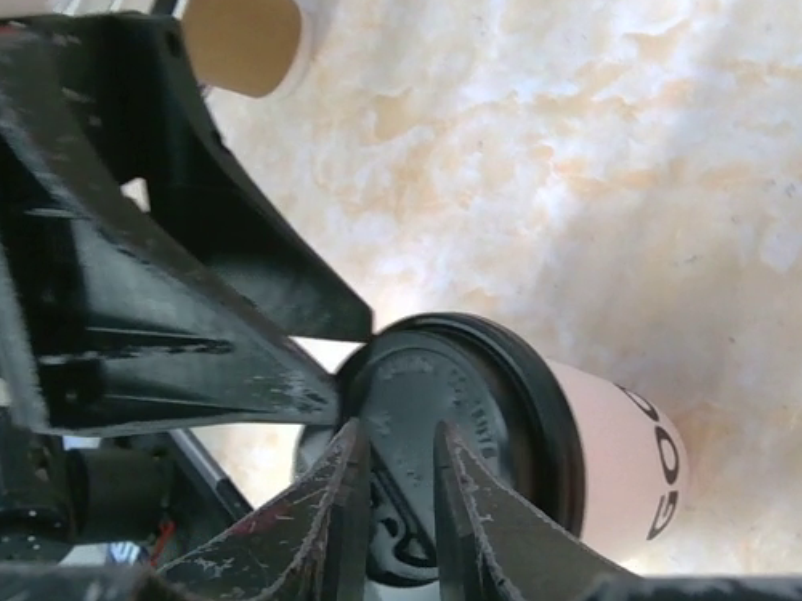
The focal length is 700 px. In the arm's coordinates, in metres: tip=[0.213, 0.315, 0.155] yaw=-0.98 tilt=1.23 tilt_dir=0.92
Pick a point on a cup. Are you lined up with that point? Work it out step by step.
Cup: pixel (578, 443)
Where the gripper would land if lowered straight down: (673, 463)
Error right in the image ≈ 0.019 m, ignoring height (the point only appears left of the landing spot because of the viewpoint)
Error up in the image ≈ 0.001 m
Image right, in the arm's axes = (cos(yaw), sin(yaw)) = (cos(-0.98), sin(-0.98)) = (0.557, -0.830)
Image up, in the arm's axes = (-sin(yaw), cos(yaw)) = (0.830, 0.557)
Move = error right × image right + error up × image up = 0.019 × (0.557, -0.830) + 0.001 × (0.830, 0.557) = (0.011, -0.015) m
New position = tip + move = (0.213, 0.315) + (0.011, -0.015) = (0.224, 0.300) m
Length of the move = √(0.011² + (-0.015)²) = 0.019 m
Lined up (within 0.02 m)? 0.019 < 0.02, so yes
